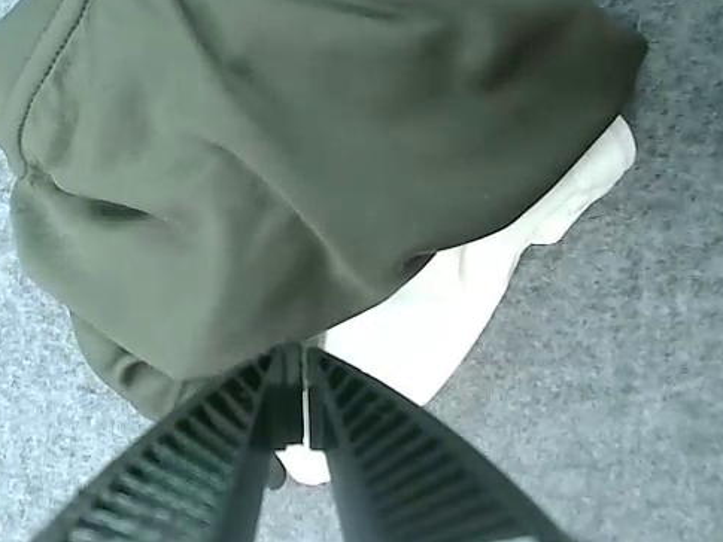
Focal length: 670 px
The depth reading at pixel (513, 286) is 24.8 centimeters.
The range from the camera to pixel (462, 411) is 25.9 centimeters.
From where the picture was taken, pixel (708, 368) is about 23.9 centimeters away.
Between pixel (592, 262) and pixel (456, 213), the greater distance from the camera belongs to pixel (592, 262).
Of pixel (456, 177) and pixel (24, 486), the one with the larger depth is pixel (24, 486).
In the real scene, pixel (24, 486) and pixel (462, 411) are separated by 20.1 centimeters, point to point.
